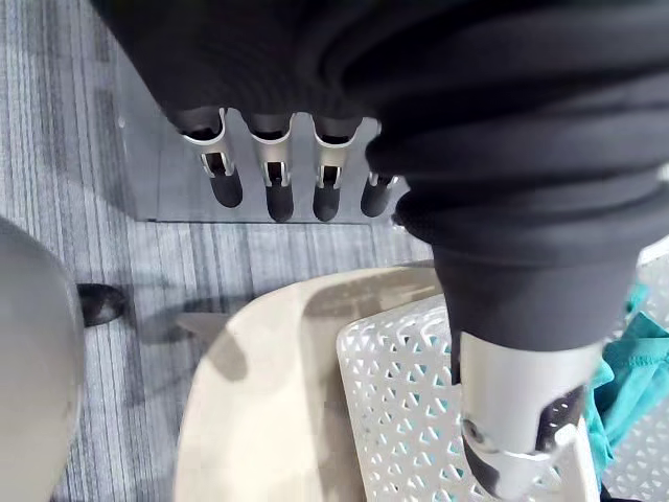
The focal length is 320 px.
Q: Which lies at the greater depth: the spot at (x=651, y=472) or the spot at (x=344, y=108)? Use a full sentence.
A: Given the spot at (x=651, y=472) and the spot at (x=344, y=108), the farther one from the lens is the spot at (x=651, y=472).
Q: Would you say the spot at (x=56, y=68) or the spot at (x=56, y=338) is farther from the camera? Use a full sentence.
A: Of the spot at (x=56, y=68) and the spot at (x=56, y=338), the one farther from the camera is the spot at (x=56, y=68).
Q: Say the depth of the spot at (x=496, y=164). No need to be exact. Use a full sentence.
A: The camera's distance to the spot at (x=496, y=164) comes out to 2 inches.
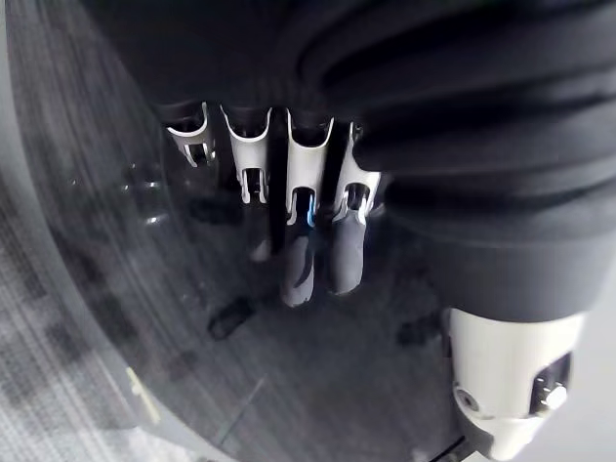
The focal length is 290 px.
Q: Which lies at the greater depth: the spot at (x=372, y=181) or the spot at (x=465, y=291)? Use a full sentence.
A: Given the spot at (x=372, y=181) and the spot at (x=465, y=291), the farther one from the lens is the spot at (x=372, y=181).
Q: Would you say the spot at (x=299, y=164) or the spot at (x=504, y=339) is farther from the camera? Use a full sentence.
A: Of the spot at (x=299, y=164) and the spot at (x=504, y=339), the one farther from the camera is the spot at (x=299, y=164).
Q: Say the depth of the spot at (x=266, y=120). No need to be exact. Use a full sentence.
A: The camera's distance to the spot at (x=266, y=120) comes out to 4 inches.
